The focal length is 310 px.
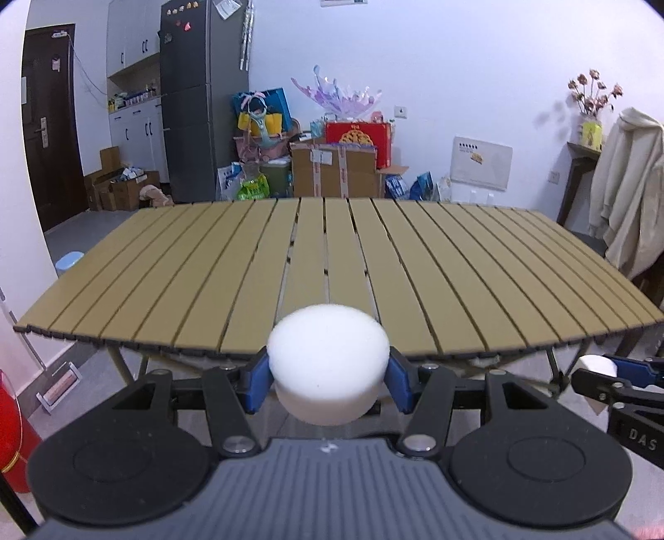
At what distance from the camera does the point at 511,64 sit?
58.10 inches

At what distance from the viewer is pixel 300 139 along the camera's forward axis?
2.101 metres

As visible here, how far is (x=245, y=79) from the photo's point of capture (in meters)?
2.089

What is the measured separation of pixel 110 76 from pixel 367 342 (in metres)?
3.842

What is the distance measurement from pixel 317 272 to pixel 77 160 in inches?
133.41

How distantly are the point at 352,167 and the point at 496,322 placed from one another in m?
1.471

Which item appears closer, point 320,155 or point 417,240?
point 417,240

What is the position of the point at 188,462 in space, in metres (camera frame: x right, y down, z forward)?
(-0.029, 0.037, 0.050)

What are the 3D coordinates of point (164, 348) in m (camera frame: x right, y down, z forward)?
(-0.193, 0.082, 0.318)

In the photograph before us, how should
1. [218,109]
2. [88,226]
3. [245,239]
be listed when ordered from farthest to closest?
[88,226] > [218,109] > [245,239]

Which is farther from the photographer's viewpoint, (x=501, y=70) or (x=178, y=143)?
(x=178, y=143)

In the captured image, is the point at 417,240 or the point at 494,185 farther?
the point at 494,185

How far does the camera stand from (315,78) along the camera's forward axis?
200.1 cm

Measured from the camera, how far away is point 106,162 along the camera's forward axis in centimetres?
255.9

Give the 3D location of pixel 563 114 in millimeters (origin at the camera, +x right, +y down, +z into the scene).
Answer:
(1633, -1150, 1485)

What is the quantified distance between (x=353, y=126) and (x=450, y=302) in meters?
1.618

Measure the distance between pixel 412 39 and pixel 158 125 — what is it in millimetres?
2286

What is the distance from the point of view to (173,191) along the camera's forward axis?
2293 mm

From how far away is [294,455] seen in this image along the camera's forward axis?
0.056 meters

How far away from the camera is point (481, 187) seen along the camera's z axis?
199.1 cm

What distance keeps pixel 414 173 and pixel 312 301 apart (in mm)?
2002

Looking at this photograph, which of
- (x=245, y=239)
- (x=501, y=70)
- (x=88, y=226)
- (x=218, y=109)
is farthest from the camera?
(x=88, y=226)

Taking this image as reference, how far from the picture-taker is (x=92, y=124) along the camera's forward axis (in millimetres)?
2265
